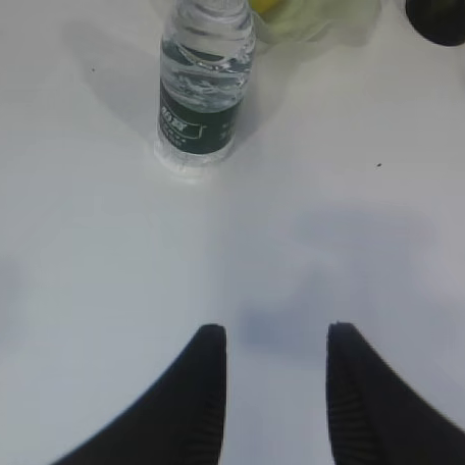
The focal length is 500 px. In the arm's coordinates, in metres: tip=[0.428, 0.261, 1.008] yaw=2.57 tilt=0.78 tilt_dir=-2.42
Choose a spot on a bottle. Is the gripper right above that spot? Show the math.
Bottle: pixel (208, 40)
Where the gripper would land: (179, 401)
Error right in the image ≈ -0.011 m (measured parallel to the ground, though from here the point appears right of the landing spot)
Error up in the image ≈ 0.185 m
Image right, in the arm's axes = (cos(yaw), sin(yaw)) = (cos(2.57), sin(2.57)) = (-0.841, 0.541)
Image up, in the arm's axes = (-sin(yaw), cos(yaw)) = (-0.541, -0.841)
Move = error right × image right + error up × image up = -0.011 × (-0.841, 0.541) + 0.185 × (-0.541, -0.841) = (-0.091, -0.162) m
Target = tip + move = (0.428, 0.261) + (-0.091, -0.162) = (0.337, 0.099) m
Distance to move = √((-0.091)² + (-0.162)²) = 0.186 m
Lined up (within 0.02 m)? 0.186 ≥ 0.02, so no
